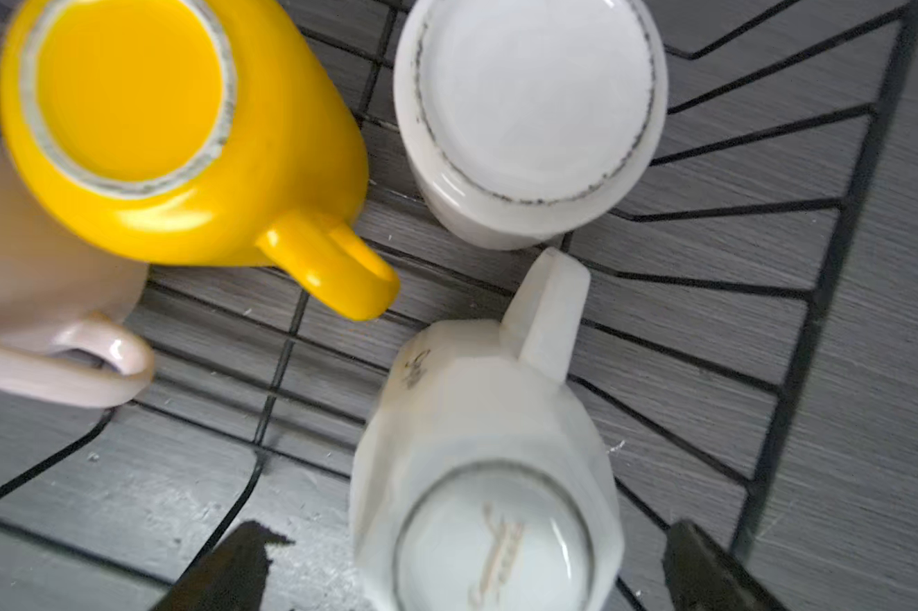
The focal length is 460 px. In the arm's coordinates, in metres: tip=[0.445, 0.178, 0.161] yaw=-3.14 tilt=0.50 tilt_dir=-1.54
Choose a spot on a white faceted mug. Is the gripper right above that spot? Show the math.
White faceted mug: pixel (481, 505)
Going straight down, the gripper lands at: (464, 520)
Error right in the picture ≈ 0.004 m
Error up in the picture ≈ 0.003 m
Picture right, in the arm's axes = (cos(yaw), sin(yaw)) = (cos(-3.14), sin(-3.14)) = (-1.000, -0.002)
Picture up, in the arm's axes = (-sin(yaw), cos(yaw)) = (0.002, -1.000)
Move = error right × picture right + error up × picture up = 0.004 × (-1.000, -0.002) + 0.003 × (0.002, -1.000) = (-0.004, -0.003) m
Target = tip + move = (0.445, 0.178) + (-0.004, -0.003) = (0.441, 0.175) m
Length of the move = √((-0.004)² + (-0.003)²) = 0.005 m
Lined up (within 0.02 m)? 0.005 < 0.02, so yes
